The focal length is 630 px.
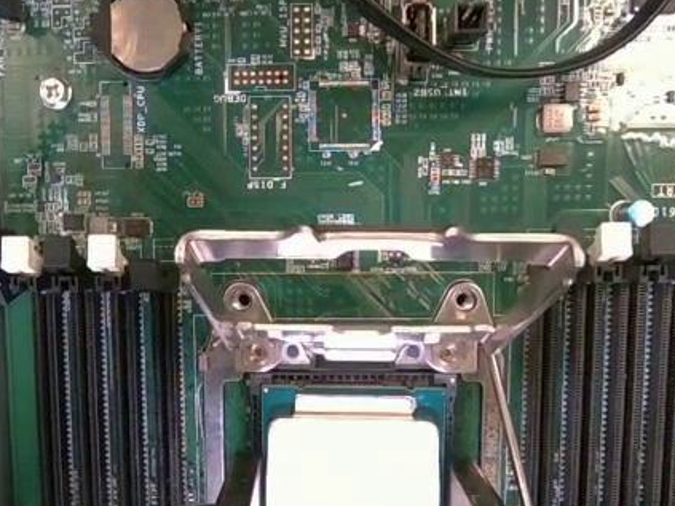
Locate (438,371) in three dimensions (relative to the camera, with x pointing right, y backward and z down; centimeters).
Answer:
(2.5, -15.5, 2.9)

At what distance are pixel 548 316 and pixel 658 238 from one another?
0.031 meters

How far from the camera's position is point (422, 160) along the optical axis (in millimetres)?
160

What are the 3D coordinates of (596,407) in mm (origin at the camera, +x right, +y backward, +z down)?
(65, -158, 39)

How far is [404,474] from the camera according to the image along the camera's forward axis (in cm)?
14.3

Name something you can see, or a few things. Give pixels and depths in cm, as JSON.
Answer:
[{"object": "green motherboard", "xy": [477, 123], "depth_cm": 16.1}, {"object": "coin battery", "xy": [146, 31], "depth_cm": 15.4}, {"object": "cpu", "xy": [353, 497], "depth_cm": 14.4}]

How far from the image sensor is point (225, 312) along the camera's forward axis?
15.9 cm

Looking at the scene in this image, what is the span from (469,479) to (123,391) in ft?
0.290

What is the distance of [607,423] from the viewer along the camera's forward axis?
0.519 feet

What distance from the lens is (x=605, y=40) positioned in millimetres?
160

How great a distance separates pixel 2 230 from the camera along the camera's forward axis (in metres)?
0.152

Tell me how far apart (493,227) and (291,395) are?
0.216 ft

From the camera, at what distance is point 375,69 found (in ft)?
0.525

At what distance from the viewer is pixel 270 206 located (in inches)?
6.30

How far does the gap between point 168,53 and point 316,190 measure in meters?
0.049
